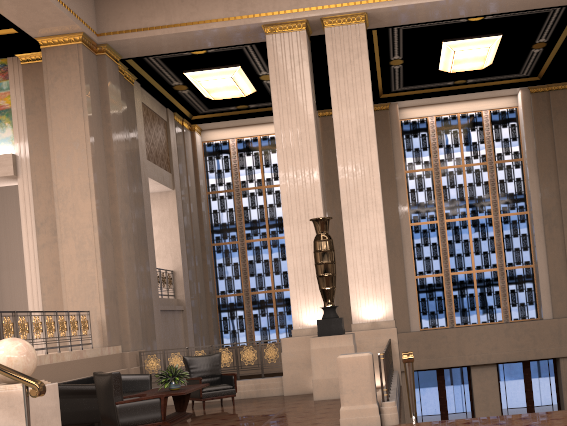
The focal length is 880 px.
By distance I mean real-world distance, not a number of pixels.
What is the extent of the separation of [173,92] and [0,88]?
4.59 m

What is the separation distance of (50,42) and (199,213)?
25.3 feet

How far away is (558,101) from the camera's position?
70.1 feet

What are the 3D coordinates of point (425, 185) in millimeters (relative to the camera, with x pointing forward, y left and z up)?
(22232, -3590, 686)

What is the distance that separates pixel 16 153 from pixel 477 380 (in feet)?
38.3

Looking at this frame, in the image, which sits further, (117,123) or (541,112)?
(541,112)

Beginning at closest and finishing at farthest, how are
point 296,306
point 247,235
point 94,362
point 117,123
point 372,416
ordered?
point 372,416 → point 94,362 → point 296,306 → point 117,123 → point 247,235

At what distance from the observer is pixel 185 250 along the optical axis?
20.7 meters

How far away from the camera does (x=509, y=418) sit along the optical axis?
901 centimetres

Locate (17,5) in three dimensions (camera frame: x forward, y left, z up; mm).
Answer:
(13821, 3982, 3090)

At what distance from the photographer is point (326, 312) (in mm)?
13560

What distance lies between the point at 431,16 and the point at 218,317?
33.1 ft

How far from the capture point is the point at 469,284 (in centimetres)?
2181

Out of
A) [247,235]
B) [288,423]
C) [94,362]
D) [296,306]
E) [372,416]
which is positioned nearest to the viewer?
[372,416]

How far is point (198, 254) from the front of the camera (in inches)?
858

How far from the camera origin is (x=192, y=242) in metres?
21.4

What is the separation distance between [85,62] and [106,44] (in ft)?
2.35

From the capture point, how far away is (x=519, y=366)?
2093 cm

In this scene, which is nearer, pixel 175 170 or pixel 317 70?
pixel 317 70

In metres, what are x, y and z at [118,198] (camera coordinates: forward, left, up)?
(15.62, 2.87, 0.24)

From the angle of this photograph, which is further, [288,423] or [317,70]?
[317,70]

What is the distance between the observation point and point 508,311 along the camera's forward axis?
21587 mm

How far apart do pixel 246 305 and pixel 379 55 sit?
24.7 ft
